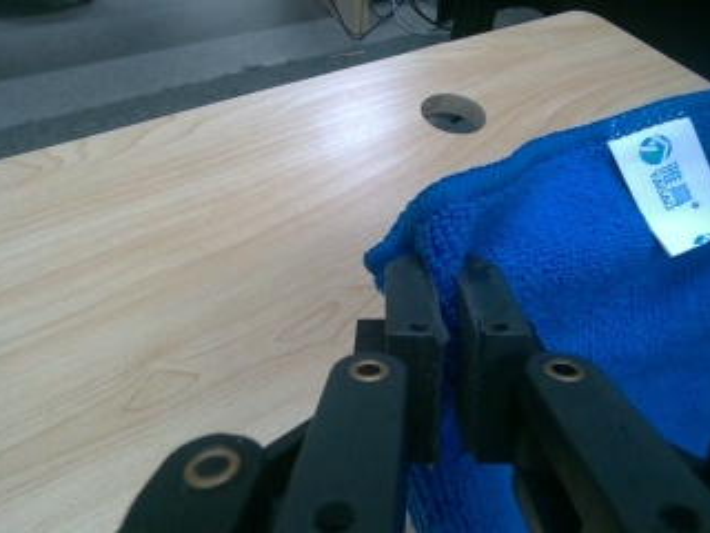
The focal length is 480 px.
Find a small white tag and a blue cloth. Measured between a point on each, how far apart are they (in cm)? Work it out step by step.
Small white tag: at (657, 154), depth ≈ 12.8 cm
Blue cloth: at (680, 320), depth ≈ 12.7 cm
Difference across the image ≈ 4.5 cm
Depth difference = 12.8 - 12.7 = 0.1 cm
Total distance = sqrt(difference across the image^2 + depth difference^2) = sqrt(4.5^2 + 0.1^2) = 4.5 cm
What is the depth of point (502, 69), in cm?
40.4
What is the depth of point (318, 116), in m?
0.338
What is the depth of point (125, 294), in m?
0.236
